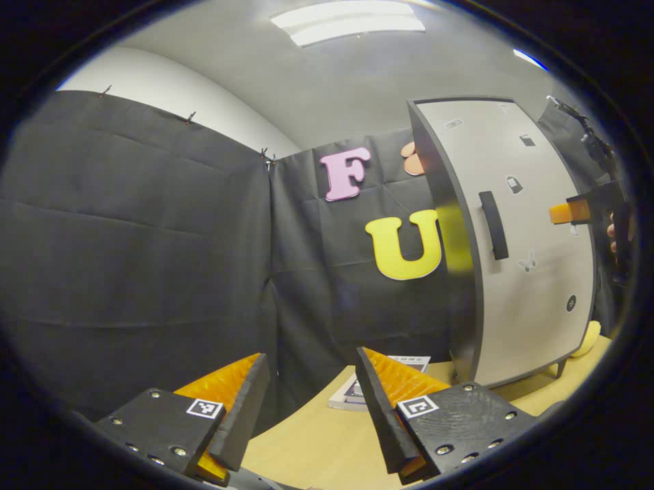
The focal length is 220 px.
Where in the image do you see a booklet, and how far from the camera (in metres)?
(355, 394), 0.534 metres

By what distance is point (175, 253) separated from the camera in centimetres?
67.2

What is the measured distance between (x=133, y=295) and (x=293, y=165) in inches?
45.41

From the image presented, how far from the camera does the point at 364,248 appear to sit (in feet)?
3.377

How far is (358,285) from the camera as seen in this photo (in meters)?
1.005

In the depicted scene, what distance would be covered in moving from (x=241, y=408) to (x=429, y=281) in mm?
975

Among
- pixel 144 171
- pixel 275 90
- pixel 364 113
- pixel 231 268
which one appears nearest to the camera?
pixel 144 171

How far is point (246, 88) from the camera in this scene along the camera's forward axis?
5.183 ft

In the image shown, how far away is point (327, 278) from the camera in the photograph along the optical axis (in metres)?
1.059

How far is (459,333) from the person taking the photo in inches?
18.99

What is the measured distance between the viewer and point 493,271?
0.335 meters

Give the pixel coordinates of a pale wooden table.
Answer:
[311, 435]

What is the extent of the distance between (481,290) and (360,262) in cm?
69.7

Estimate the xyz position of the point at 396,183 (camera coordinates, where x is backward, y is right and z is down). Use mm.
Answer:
(-1050, 366, -361)

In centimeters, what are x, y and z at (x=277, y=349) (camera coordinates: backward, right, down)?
(-98.9, -24.6, 61.7)

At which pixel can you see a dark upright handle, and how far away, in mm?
[494, 224], 322 mm

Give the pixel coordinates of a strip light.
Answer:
[352,21]

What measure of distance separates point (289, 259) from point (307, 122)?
6.963ft

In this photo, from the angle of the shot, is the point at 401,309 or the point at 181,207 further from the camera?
the point at 401,309

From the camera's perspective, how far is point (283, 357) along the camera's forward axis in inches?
40.39

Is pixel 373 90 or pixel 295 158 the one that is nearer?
pixel 295 158
